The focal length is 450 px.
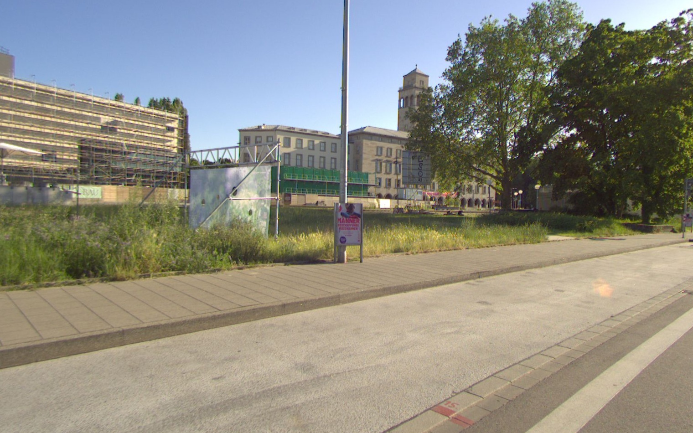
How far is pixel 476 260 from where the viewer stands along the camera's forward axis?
1065cm

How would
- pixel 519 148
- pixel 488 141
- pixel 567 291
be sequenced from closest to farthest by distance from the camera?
pixel 567 291, pixel 519 148, pixel 488 141

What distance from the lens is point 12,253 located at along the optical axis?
21.0ft

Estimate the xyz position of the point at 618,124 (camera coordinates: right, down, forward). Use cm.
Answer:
(1884, -612, 3106)

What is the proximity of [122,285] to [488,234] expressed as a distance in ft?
40.6

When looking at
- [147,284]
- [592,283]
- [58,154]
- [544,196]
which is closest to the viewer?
[147,284]

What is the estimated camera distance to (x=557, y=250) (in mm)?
13708

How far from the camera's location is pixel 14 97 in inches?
2873

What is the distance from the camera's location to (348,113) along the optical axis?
9.78 metres

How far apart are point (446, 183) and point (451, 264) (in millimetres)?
41712

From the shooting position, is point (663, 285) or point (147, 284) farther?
point (663, 285)

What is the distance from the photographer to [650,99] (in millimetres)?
26587

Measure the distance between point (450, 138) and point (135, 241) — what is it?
151 ft

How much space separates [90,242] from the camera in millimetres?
7121

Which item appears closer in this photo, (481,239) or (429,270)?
(429,270)

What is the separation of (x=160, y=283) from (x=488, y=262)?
281 inches

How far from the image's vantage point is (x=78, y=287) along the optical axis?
20.3 feet

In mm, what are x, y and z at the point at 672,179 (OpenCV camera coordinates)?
(22896, -2521, 31512)

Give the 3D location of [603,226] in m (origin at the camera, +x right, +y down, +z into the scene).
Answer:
(13.68, 0.53, 23.93)

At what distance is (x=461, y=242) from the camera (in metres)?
13.6

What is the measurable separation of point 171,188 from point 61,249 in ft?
12.2

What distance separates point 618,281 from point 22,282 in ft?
35.6
